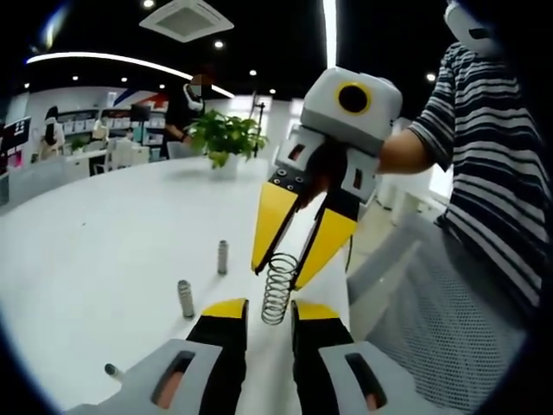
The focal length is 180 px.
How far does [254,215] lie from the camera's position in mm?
499

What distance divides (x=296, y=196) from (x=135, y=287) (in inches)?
9.97

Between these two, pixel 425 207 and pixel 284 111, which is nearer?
pixel 425 207

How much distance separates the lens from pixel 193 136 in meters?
0.755

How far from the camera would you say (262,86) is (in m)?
4.039

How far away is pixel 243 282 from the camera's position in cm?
25.9

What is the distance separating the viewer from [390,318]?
0.201 metres

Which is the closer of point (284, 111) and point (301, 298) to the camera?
point (301, 298)

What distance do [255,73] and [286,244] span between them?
471.5 cm

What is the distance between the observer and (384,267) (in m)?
0.253

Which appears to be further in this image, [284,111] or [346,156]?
[284,111]

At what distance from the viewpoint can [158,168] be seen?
0.903 m

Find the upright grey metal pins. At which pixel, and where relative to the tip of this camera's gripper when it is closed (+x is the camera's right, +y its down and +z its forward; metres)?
(222, 256), offset (-0.080, 0.004, 0.141)

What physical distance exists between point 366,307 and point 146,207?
573 mm

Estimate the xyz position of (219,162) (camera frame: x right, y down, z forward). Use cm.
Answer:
(-24.2, -22.2, 76.2)

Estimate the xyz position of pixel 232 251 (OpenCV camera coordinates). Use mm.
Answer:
(-79, 70, 329)

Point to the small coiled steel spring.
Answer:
[278,290]

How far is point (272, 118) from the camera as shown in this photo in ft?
14.488

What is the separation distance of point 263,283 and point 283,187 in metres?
0.199
